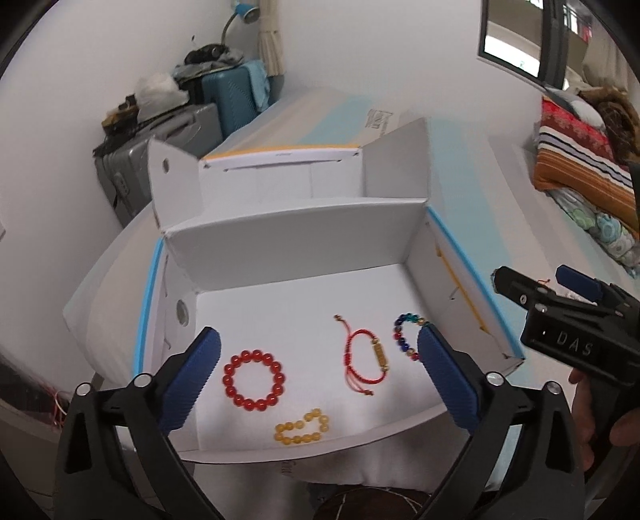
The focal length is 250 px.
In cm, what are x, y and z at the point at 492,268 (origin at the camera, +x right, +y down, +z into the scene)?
(32.9, 1.1, 38.0)

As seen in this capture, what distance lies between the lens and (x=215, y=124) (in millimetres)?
763

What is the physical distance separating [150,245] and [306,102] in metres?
0.946

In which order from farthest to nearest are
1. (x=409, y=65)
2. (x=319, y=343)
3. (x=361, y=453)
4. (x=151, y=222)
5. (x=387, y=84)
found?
(x=387, y=84) > (x=409, y=65) > (x=151, y=222) > (x=319, y=343) > (x=361, y=453)

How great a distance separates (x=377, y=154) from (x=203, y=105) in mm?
722

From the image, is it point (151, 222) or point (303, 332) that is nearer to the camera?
point (303, 332)

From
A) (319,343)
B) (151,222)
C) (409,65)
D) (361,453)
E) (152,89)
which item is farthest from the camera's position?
(409,65)

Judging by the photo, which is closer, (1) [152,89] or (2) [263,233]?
(2) [263,233]

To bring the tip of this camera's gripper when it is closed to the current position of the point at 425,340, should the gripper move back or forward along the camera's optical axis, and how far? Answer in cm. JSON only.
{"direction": "back", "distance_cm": 2.7}

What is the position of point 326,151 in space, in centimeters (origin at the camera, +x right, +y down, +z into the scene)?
(1.7, -23.2, 47.3)

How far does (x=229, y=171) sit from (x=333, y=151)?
0.708 ft

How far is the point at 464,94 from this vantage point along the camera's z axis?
82.0cm

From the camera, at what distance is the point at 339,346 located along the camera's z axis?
0.290 m

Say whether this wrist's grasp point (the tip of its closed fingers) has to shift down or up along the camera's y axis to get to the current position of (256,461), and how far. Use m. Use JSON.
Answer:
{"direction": "down", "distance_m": 0.099}

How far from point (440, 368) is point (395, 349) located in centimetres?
21.8

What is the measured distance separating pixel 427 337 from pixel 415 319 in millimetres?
231

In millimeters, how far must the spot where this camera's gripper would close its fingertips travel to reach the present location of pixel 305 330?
181

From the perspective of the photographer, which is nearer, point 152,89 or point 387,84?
point 152,89

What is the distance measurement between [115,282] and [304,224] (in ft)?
1.154

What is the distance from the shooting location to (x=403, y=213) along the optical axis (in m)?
0.303

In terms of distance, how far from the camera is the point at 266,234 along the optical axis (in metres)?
0.283

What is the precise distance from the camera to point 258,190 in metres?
0.466

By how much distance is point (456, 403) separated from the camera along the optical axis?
0.222 feet

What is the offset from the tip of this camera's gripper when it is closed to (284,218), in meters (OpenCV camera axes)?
(-0.037, -0.085, 0.141)

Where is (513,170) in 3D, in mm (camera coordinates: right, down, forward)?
(809, -382, 723)

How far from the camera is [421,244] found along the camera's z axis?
1.067 feet

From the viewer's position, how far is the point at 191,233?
0.253m
